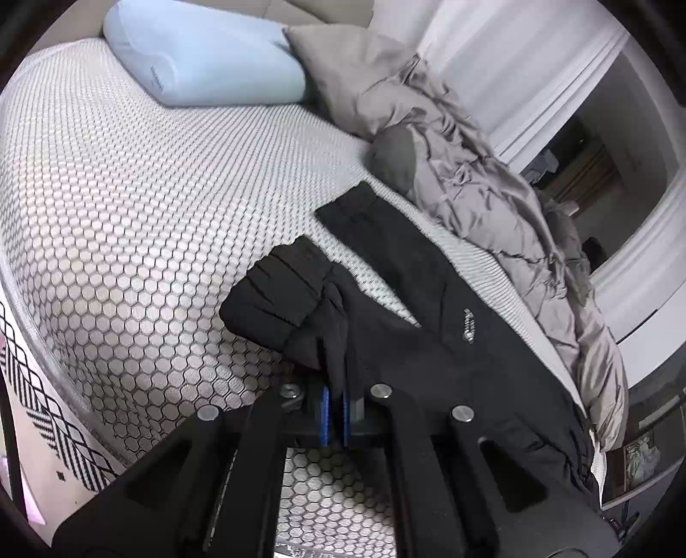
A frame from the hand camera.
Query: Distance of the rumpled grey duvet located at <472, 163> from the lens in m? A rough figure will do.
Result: 0.74
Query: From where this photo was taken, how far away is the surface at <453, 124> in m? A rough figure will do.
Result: 0.70
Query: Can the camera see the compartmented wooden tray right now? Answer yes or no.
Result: no
